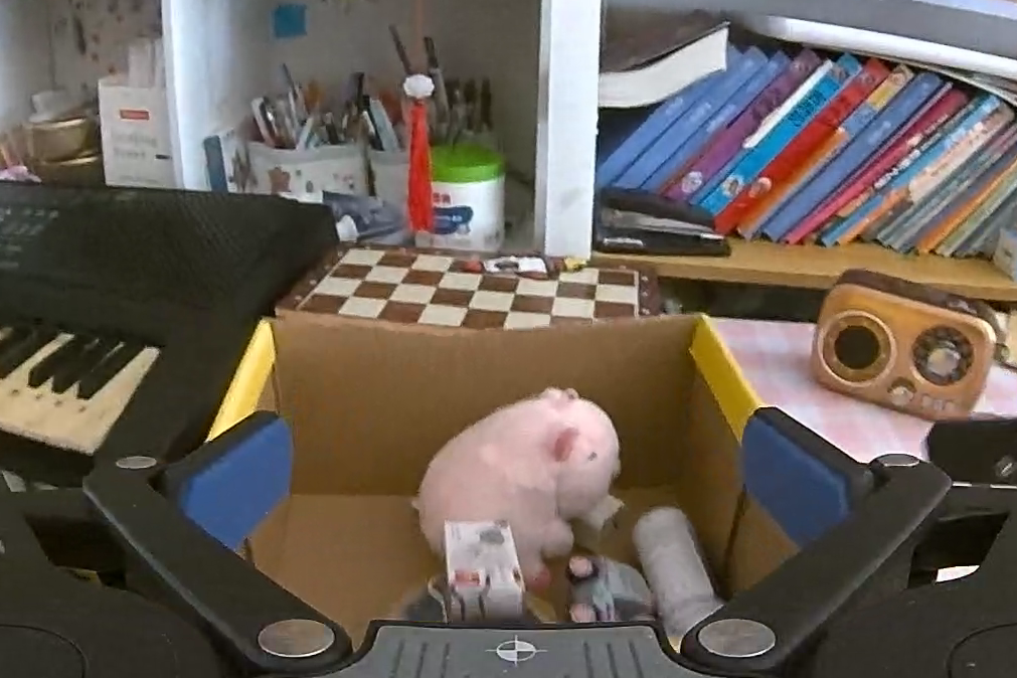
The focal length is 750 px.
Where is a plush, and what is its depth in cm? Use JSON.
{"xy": [536, 466], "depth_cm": 33.6}
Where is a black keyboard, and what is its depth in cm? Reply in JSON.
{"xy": [27, 330], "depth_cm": 53.6}
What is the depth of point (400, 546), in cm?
38.2
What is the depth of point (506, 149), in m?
0.876
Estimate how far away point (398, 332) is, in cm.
38.4
